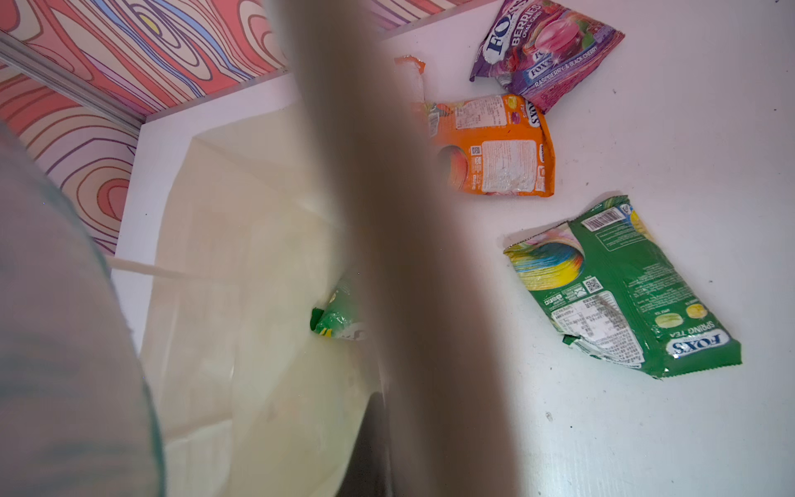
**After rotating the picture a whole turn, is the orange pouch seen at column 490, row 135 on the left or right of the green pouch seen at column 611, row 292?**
Left

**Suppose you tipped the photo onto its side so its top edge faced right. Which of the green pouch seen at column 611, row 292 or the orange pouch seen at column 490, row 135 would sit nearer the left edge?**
The green pouch

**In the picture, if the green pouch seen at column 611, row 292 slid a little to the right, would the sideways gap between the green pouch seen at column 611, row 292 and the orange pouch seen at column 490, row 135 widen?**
Yes

